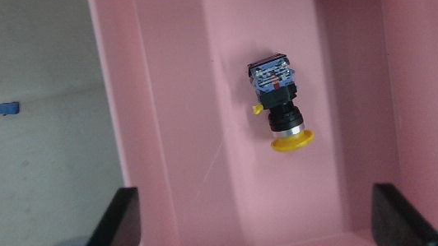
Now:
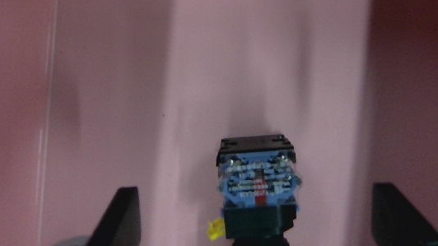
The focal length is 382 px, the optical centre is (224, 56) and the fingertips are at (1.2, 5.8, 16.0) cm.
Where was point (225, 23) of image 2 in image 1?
[233, 2]
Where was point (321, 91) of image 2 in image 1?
[294, 24]
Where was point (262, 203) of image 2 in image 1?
[277, 87]
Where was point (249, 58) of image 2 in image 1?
[251, 17]
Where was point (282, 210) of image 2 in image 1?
[289, 87]
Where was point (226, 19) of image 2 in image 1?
out of view
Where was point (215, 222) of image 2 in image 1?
[256, 106]
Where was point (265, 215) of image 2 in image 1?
[281, 93]
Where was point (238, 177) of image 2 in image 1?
[262, 77]
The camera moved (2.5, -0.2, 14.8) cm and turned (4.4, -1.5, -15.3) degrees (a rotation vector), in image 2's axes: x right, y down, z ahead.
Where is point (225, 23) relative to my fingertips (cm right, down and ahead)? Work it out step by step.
In image 1: (233, 2)
Lens distortion: small
Without the rotation = (233, 2) rotated by (-4.4, 1.5, 15.3) degrees = (253, 37)
Parallax in x = 253 - 225 = 28 px
Pixels from centre = 253 - 224 = 29 px
Depth = (focal length * move right - pixels from centre * move ahead) / parallax = (382 * 2.5 - 29 * 14.8) / 28 = (955 - 429.2) / 28 = 525.8 / 28 = 18.8 cm
Right of the camera = (x - centre x) * depth / focal length = (225 - 224) * 18.8 / 382 = 0.0 cm
Down from the camera = (y - centre y) * depth / focal length = (23 - 56) * 18.8 / 382 = -1.6 cm
From the fingertips = (right, down, depth) - fingertips = (0.0, -1.6, 18.8) - (1.2, 5.8, 16.0) = (-1.2, -7.4, 2.8) cm
Between the fingers? no
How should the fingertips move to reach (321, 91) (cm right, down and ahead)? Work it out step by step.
In image 1: (294, 24)
Lens distortion: small
Without the rotation = (294, 24) rotated by (-4.4, 1.5, 15.3) degrees = (306, 74)
Parallax in y = 74 - 91 = -17 px
Pixels from centre = 74 - 56 = 18 px
Depth = (focal length * move down - pixels from centre * move ahead) / parallax = (382 * (-0.2) - 18 * 14.8) / (-17) = (-76.4 - 266.4) / (-17) = -342.8 / (-17) = 20.2 cm
Right of the camera = (x - centre x) * depth / focal length = (321 - 224) * 20.2 / 382 = 5.1 cm
Down from the camera = (y - centre y) * depth / focal length = (91 - 56) * 20.2 / 382 = 1.9 cm
From the fingertips = (right, down, depth) - fingertips = (5.1, 1.9, 20.2) - (1.2, 5.8, 16.0) = (3.9, -3.9, 4.2) cm
Between the fingers? no
